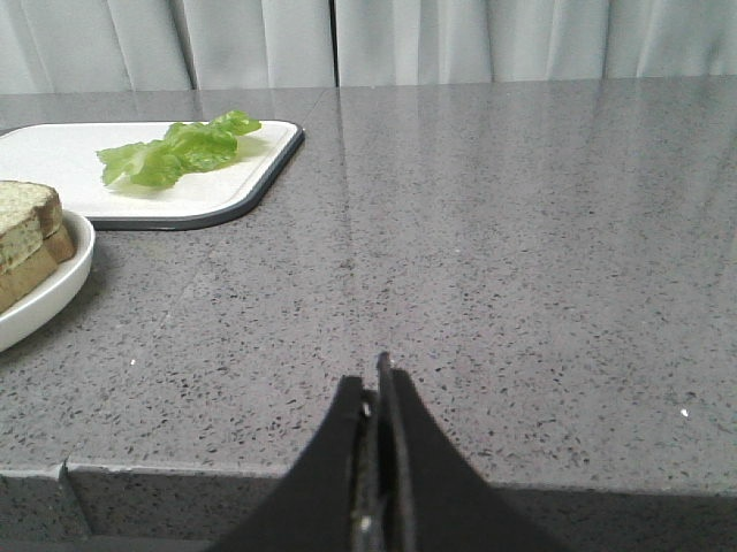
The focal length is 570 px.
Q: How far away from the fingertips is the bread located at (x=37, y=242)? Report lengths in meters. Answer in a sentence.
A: Measured at the fingertips, my distance to the bread located at (x=37, y=242) is 0.264 m.
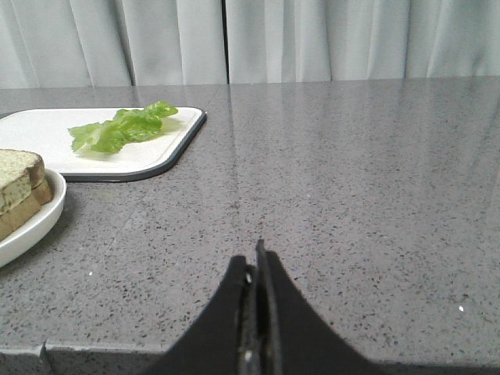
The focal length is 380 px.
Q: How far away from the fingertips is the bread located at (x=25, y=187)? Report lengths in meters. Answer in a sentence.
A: Measured at the fingertips, my distance to the bread located at (x=25, y=187) is 0.264 m.
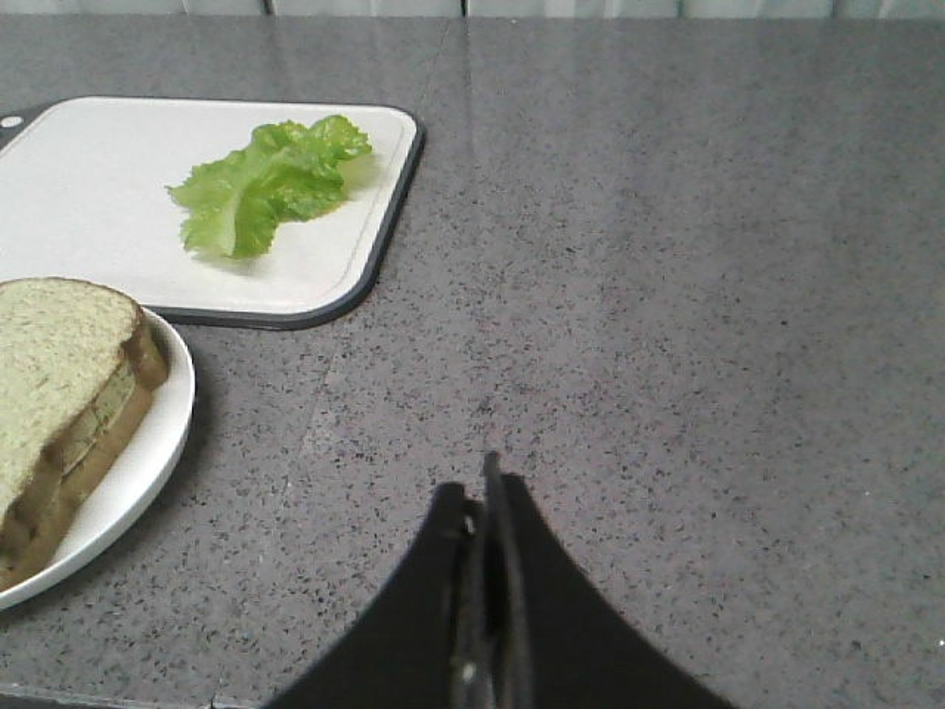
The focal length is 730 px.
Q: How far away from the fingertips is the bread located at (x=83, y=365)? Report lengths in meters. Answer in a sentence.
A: Measured at the fingertips, my distance to the bread located at (x=83, y=365) is 0.278 m.
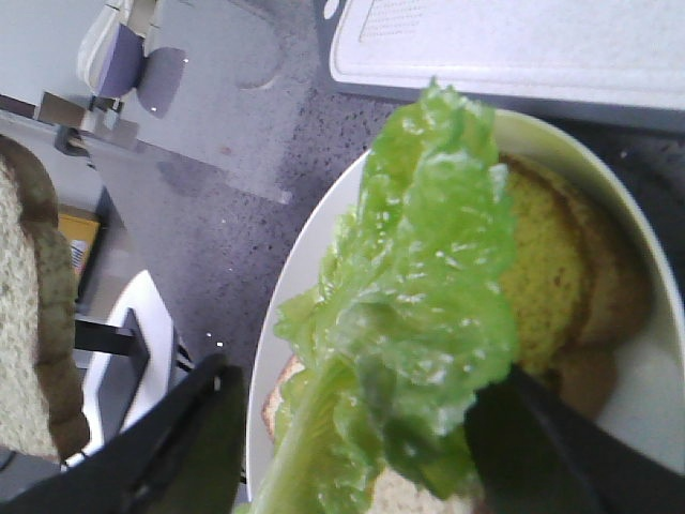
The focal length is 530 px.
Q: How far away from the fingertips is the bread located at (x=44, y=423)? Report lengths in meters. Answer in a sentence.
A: Measured at the fingertips, my distance to the bread located at (x=44, y=423) is 0.165 m.
